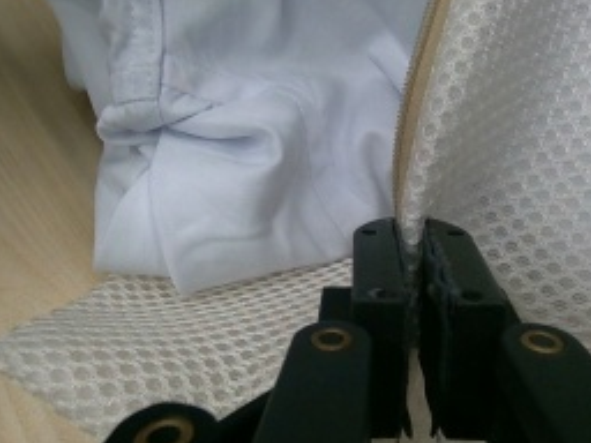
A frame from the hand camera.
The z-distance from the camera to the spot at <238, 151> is 12.2 cm.
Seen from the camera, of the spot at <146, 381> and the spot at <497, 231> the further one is the spot at <497, 231>.
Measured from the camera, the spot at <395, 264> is 7.9 cm away.
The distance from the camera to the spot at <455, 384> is 6.9 cm.
